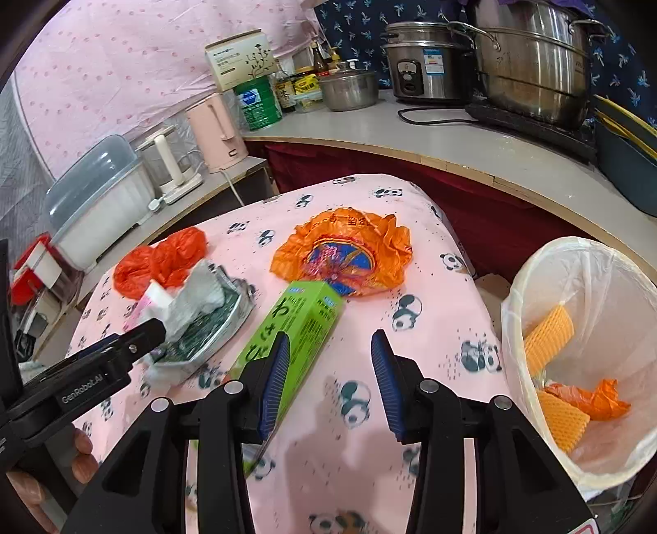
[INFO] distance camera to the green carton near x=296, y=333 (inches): 6.9
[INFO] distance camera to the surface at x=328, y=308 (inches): 7.7
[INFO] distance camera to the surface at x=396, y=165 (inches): 15.1
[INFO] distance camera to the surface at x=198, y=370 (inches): 8.0
